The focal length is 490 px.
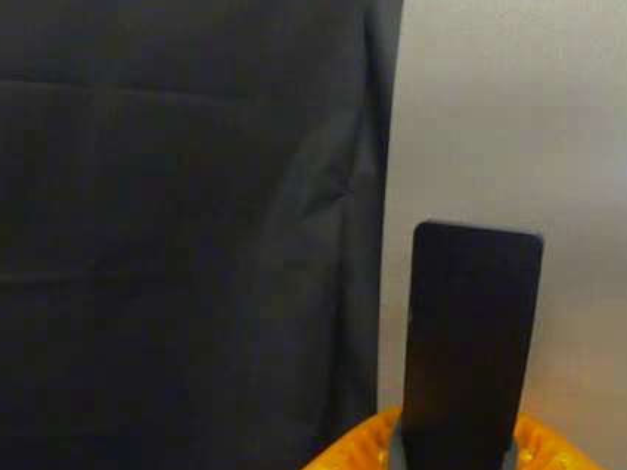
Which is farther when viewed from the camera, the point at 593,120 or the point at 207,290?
the point at 207,290

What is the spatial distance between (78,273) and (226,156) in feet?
1.185

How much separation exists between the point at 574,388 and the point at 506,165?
3.73 inches

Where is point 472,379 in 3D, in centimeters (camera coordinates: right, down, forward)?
(4.0, 4.5, 11.6)

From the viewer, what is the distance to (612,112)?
124 millimetres

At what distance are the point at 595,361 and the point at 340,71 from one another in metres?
1.048

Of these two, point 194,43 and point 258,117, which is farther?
point 258,117

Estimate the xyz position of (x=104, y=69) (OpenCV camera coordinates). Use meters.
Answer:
(-0.352, -0.277, 0.661)

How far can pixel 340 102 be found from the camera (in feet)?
3.383

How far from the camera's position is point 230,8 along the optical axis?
31.22 inches

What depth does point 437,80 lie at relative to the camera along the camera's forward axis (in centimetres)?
16.9

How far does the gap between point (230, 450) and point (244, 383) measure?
173mm

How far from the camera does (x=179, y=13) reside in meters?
0.716

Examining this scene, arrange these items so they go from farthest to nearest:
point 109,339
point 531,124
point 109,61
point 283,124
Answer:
point 283,124, point 109,339, point 109,61, point 531,124

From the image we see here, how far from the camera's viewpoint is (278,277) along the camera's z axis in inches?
35.69

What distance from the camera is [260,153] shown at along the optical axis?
2.983ft

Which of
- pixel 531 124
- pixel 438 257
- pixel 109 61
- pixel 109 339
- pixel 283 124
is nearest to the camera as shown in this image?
pixel 438 257

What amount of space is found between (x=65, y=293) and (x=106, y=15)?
0.504 metres

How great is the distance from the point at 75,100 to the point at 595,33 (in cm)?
72.4

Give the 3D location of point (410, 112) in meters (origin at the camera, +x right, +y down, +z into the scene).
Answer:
(0.037, -0.055, 0.178)

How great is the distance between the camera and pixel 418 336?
12.0cm

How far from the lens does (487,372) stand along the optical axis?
0.114m
